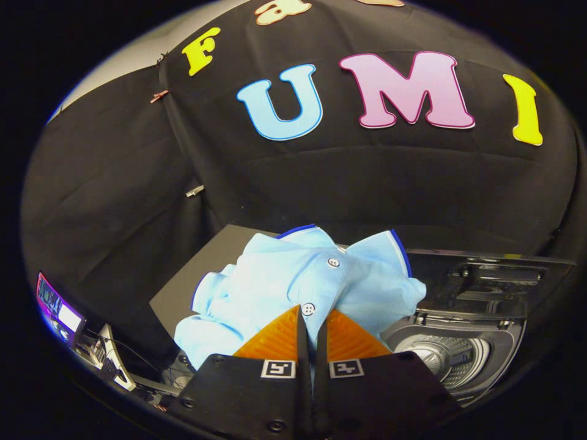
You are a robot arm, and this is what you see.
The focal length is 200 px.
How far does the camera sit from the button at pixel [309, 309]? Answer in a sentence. The camera is separated from the button at pixel [309, 309] by 4.8 inches.
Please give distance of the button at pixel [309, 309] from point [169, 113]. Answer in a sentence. The actual distance between the button at pixel [309, 309] and point [169, 113] is close to 50.3 inches.
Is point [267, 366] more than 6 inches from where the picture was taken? no
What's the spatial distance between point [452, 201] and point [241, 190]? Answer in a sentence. The estimated distance from point [241, 190] to point [452, 201] is 38.2 inches.
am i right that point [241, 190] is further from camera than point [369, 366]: yes
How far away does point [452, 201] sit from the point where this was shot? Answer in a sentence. The image puts point [452, 201] at a depth of 21.5 inches.
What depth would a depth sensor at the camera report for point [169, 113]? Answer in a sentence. The image puts point [169, 113] at a depth of 32.3 inches.
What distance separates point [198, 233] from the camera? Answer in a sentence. The distance between the lens and point [198, 233] is 42.1 inches.
